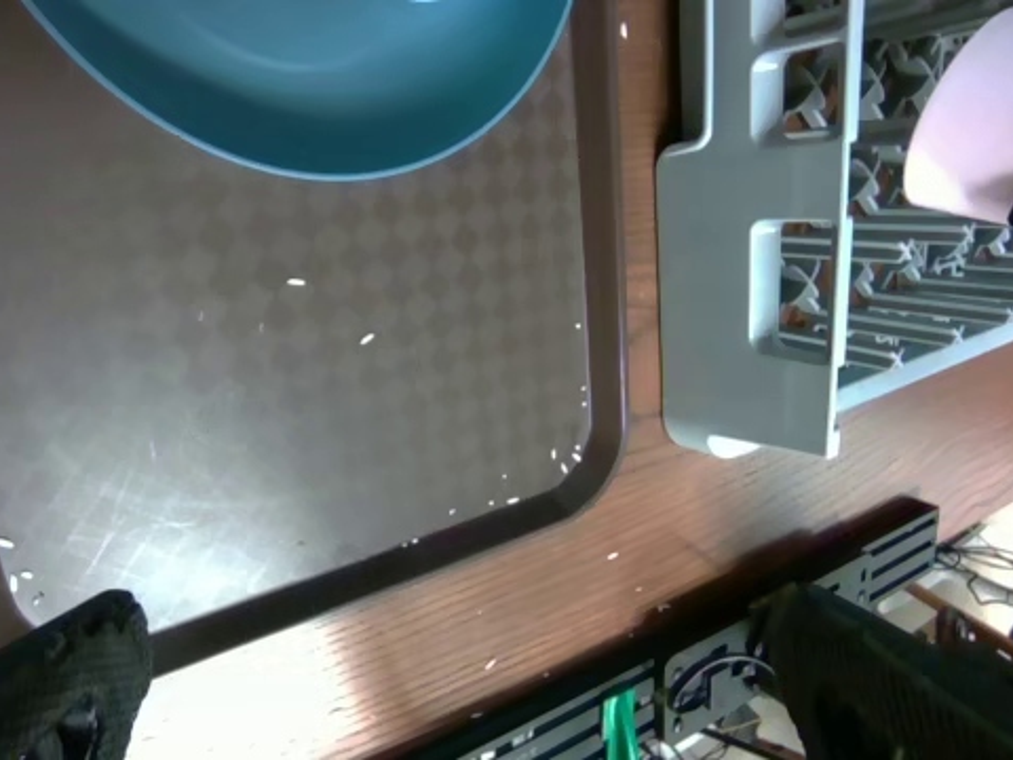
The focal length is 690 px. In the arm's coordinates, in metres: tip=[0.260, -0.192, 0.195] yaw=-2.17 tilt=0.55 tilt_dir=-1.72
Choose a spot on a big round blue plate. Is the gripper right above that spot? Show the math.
Big round blue plate: at (319, 87)
Spot straight below the gripper: (201, 364)
Gap right in the image ≈ 0.049 m
Gap up in the image ≈ 0.105 m
Image right, in the arm's axes = (cos(yaw), sin(yaw)) = (cos(-2.17), sin(-2.17)) = (-0.564, -0.826)
Image up, in the arm's axes = (-sin(yaw), cos(yaw)) = (0.826, -0.564)
Move = gap right × image right + gap up × image up = 0.049 × (-0.564, -0.826) + 0.105 × (0.826, -0.564) = (0.059, -0.100) m
Target = tip + move = (0.260, -0.192) + (0.059, -0.100) = (0.319, -0.292) m
Length of the move = √(0.059² + (-0.100)²) = 0.116 m
Lined up (within 0.02 m)? 0.116 ≥ 0.02, so no
